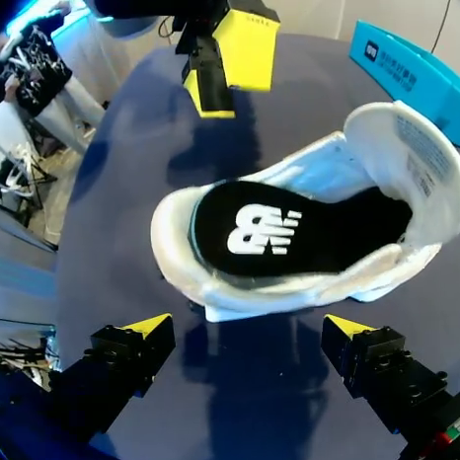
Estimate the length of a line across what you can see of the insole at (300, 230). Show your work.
Real span ≈ 5.4 cm
Endpoints: (298, 272), (302, 196)
Span in pixels = √((302 − 298)² + (272 − 196)²) = 76 px
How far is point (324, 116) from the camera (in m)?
0.264
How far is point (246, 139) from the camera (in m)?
0.251
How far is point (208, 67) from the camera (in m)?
0.090
